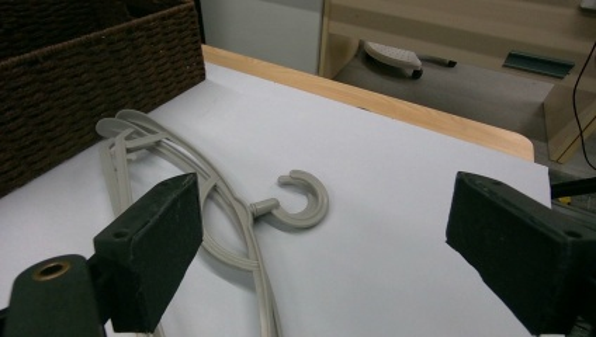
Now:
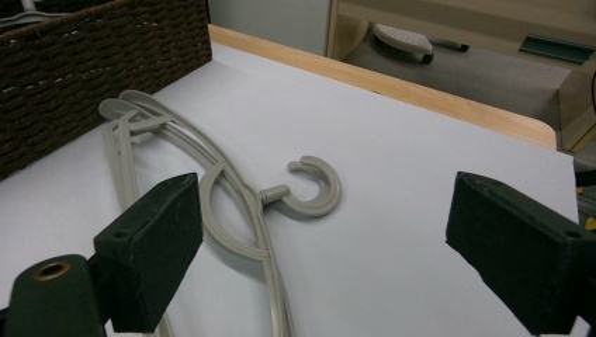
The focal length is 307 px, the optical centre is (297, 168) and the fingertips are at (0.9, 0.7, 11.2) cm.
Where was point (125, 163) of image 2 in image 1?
[121, 179]
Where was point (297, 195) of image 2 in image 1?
[286, 208]
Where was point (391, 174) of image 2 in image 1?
[378, 187]
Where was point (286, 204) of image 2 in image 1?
[275, 216]
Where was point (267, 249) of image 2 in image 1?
[257, 259]
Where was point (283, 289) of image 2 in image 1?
[272, 297]
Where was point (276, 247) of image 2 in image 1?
[265, 258]
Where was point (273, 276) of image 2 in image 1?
[263, 285]
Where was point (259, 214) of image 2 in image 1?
[249, 226]
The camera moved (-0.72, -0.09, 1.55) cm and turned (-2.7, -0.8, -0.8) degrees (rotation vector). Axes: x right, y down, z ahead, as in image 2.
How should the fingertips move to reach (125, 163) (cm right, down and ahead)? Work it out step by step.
Same point in image 1: (121, 179)
Lens distortion: small
With the camera's turn undone = (121, 179) rotated by (2.7, 0.8, 0.8) degrees = (127, 162)
Disparity in x = 127 - 125 = 2 px, too small to triangulate
Estimated depth ≈ 28.4 cm
Right of the camera = (x - centre x) * depth / focal length = (125 - 297) * 28.4 / 307 = -15.9 cm
Down from the camera = (y - centre y) * depth / focal length = (163 - 168) * 28.4 / 307 = -0.5 cm
Offset = (right, down, depth) - fingertips = (-15.9, -0.5, 28.4) - (0.9, 0.7, 11.2) = (-16.8, -1.2, 17.2) cm
Between the fingers? no
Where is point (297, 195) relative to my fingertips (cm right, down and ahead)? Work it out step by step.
Same point in image 1: (286, 208)
Lens distortion: small
With the camera's turn undone = (286, 208) rotated by (2.7, 0.8, 0.8) degrees = (290, 193)
Disparity in x = 290 - 297 = -7 px, too small to triangulate
Estimated depth ≈ 30.2 cm
Right of the camera = (x - centre x) * depth / focal length = (297 - 297) * 30.2 / 307 = 0.0 cm
Down from the camera = (y - centre y) * depth / focal length = (195 - 168) * 30.2 / 307 = 2.7 cm
Offset = (right, down, depth) - fingertips = (0.0, 2.7, 30.2) - (0.9, 0.7, 11.2) = (-0.9, 2.0, 19.0) cm
Between the fingers? no
